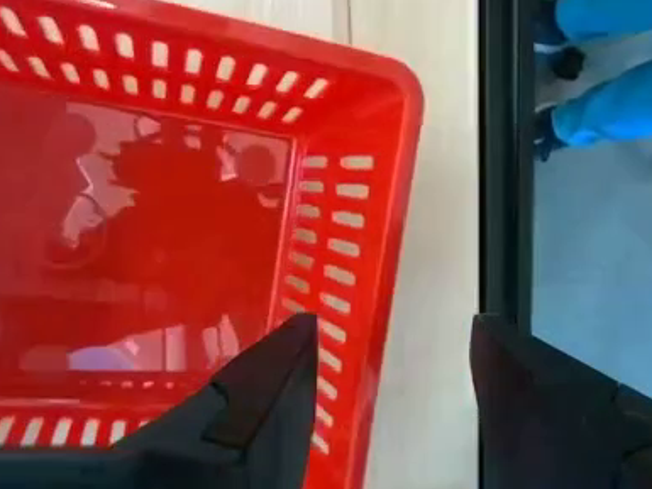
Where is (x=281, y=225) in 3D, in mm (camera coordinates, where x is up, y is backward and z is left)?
(6, -179, 14)

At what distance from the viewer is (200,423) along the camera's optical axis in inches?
2.52

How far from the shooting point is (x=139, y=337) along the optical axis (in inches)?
6.75

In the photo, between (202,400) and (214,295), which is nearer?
(202,400)

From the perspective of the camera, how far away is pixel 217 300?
0.176m

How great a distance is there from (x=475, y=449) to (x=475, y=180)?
0.340 feet

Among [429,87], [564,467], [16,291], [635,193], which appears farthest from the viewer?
[635,193]

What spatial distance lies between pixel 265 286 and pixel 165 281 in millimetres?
31

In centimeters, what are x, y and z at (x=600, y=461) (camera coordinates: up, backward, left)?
(-2.5, -6.0, -3.1)

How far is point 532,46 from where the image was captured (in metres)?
0.198

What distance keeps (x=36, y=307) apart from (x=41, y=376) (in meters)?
0.021

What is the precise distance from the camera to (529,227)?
8.10 inches

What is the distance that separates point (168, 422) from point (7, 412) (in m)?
0.127

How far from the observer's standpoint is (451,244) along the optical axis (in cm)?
19.7

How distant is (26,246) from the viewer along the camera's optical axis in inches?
6.33

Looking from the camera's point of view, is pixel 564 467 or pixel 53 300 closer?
pixel 564 467

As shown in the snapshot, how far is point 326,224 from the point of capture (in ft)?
0.504

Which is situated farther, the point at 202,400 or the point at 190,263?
the point at 190,263

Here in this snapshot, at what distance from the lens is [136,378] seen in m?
0.173

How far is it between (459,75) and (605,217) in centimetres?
91.2

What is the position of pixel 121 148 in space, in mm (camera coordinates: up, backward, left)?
(28, -164, 60)

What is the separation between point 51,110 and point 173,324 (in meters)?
0.071

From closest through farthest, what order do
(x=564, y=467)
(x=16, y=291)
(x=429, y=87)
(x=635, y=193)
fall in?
(x=564, y=467), (x=16, y=291), (x=429, y=87), (x=635, y=193)
